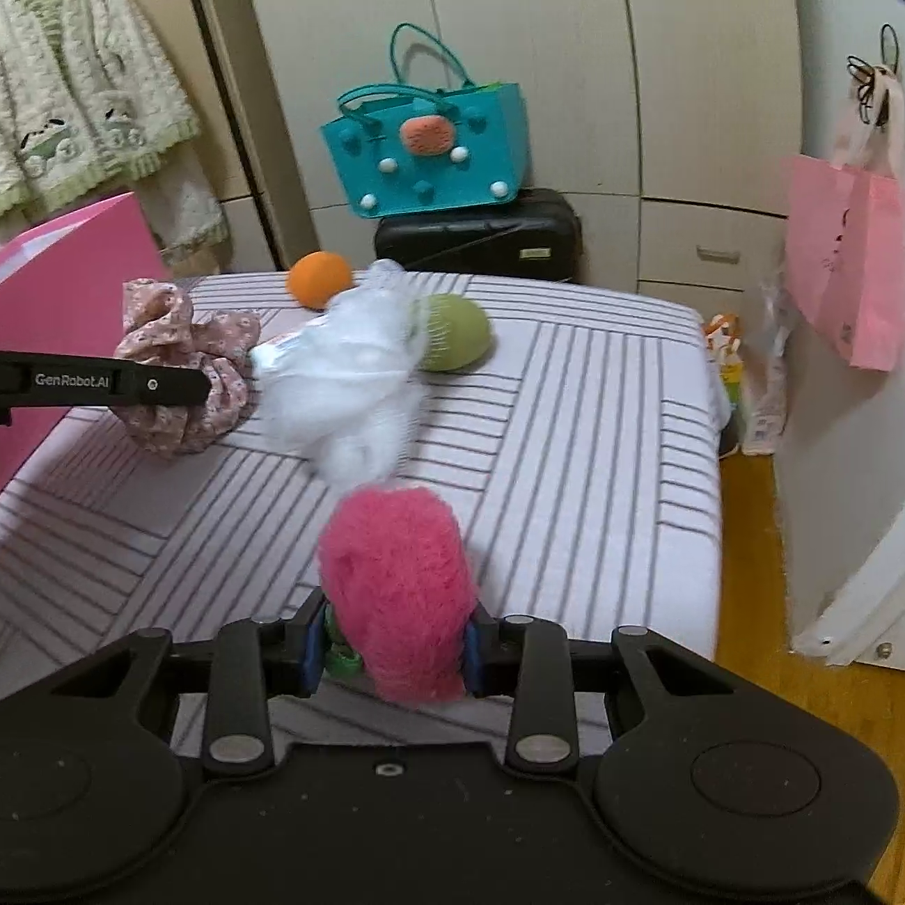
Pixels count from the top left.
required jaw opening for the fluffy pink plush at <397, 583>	3.3 cm
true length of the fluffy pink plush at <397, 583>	5.4 cm
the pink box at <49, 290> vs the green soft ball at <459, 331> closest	the green soft ball
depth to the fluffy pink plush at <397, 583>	11.1 cm
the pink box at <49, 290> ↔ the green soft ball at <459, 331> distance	27.5 cm
